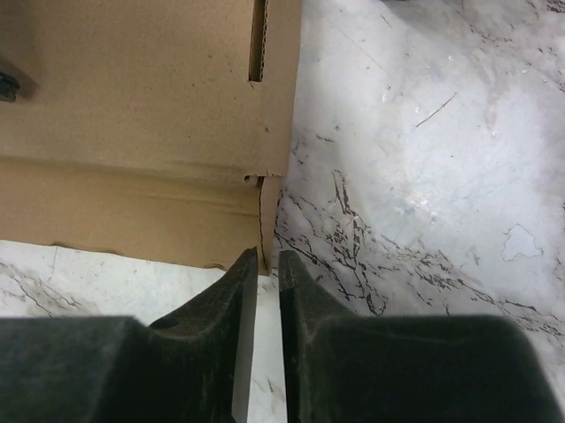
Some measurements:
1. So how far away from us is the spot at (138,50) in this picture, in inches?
5 inches
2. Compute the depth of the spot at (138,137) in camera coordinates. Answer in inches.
5 inches
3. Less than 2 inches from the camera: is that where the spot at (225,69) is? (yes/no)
No
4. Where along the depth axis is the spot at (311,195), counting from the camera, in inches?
6 inches
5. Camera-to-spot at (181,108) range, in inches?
5 inches
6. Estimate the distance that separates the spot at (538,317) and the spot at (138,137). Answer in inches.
7 inches
